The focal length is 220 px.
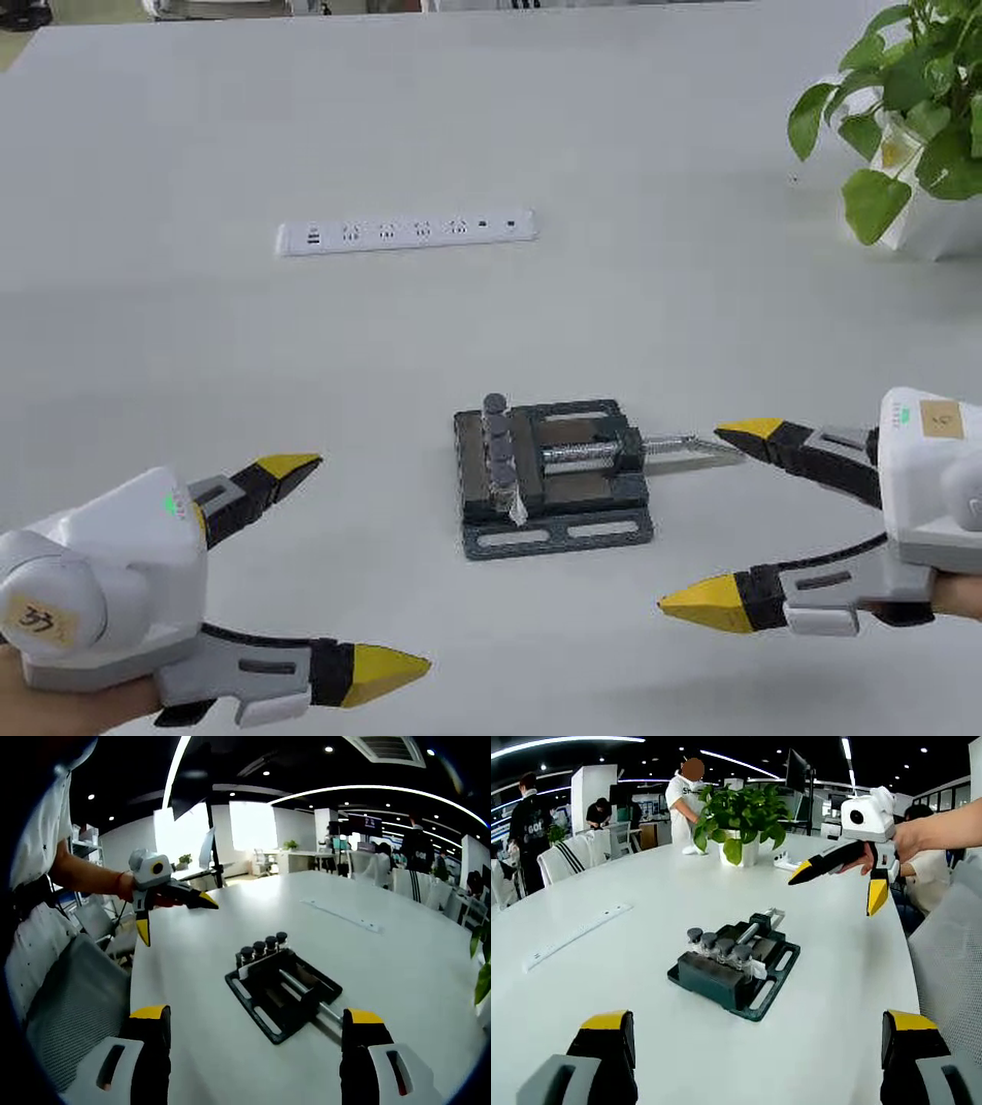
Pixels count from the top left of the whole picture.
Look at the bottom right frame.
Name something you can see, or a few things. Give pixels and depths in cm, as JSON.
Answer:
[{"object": "vise", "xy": [734, 966], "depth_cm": 23.1}]

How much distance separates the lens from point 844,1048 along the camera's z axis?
175 mm

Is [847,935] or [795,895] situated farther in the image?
[795,895]

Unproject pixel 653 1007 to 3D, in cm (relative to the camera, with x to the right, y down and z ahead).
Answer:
(-10.0, 10.1, 22.9)

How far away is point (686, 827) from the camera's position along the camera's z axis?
143.5cm

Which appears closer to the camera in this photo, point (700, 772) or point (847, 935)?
point (847, 935)

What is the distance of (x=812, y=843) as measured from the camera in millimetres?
1281

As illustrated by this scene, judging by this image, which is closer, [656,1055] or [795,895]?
[656,1055]

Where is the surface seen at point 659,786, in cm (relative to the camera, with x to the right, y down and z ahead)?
(-238.7, -395.2, 527.0)

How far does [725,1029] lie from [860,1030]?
150mm

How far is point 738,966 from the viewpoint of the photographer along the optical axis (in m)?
0.228

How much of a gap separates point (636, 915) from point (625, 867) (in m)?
0.492

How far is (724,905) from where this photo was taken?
0.475 metres

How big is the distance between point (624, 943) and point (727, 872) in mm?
424

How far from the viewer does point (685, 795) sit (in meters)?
1.364

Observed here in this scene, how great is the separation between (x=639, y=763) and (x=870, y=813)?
6207 millimetres

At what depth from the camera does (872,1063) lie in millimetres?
152

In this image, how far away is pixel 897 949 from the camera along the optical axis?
1.042 ft
